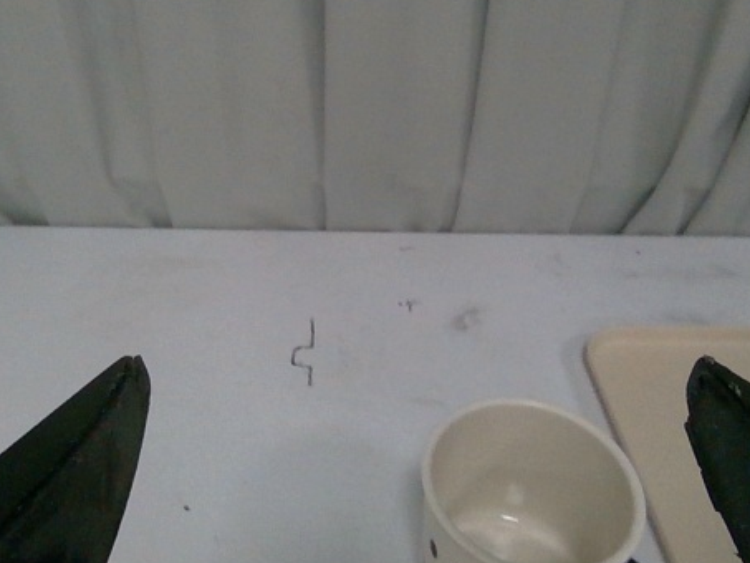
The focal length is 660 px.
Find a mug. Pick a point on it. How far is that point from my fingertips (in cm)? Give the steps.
Where the fingertips would meet: at (401, 362), depth ~ 10.2 cm
Mug: at (527, 520), depth ~ 36.1 cm
Forward = object depth - fingertip depth = 36.1 - 10.2 = 25.9 cm
Right of the fingertips ~ 9.2 cm
Down from the fingertips ~ 14.2 cm
Distance = sqrt(forward**2 + right**2 + down**2) = sqrt(25.9**2 + 9.2**2 + 14.2**2) = 30.9 cm
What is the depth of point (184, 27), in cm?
48.6
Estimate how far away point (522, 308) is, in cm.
52.1
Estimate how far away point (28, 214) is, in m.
0.608
